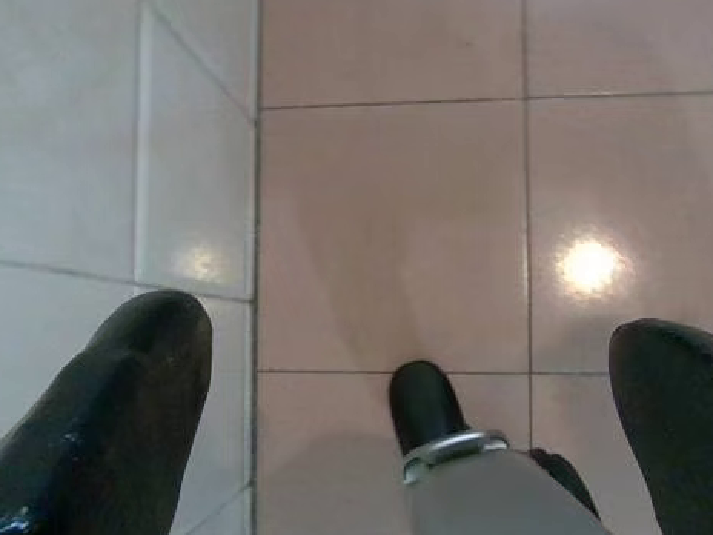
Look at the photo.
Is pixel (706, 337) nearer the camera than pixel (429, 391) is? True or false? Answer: true
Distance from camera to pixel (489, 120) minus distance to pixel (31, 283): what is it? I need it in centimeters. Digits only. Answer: 36.7
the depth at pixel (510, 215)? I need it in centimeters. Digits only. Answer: 65.7
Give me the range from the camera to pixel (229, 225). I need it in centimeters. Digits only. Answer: 59.5
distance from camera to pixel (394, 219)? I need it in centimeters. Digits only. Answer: 67.1
